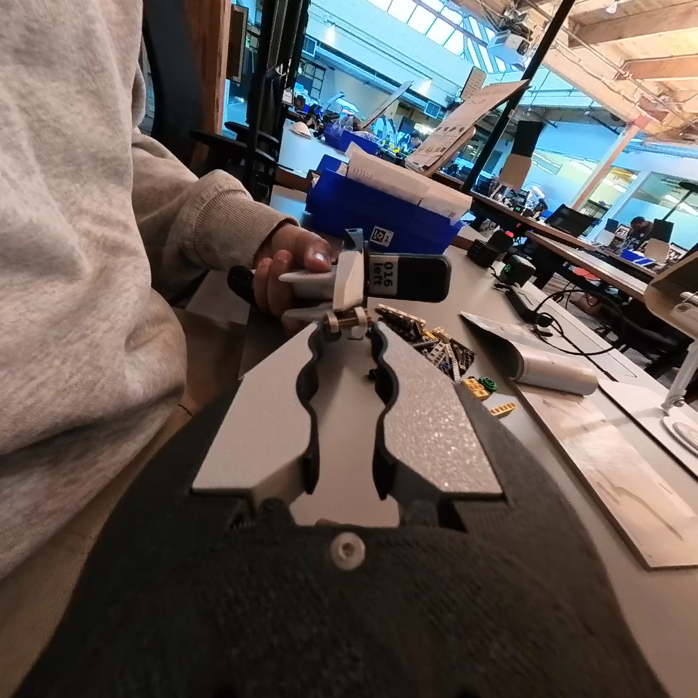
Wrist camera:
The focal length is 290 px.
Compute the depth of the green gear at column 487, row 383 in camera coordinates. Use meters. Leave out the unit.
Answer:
0.329
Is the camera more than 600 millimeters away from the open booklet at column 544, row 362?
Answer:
no
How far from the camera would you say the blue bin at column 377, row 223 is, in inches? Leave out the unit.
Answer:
21.6
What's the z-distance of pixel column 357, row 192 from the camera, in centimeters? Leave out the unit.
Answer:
50.9
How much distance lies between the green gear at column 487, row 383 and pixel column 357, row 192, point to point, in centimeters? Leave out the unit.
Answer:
38.6
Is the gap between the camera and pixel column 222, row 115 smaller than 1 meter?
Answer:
no
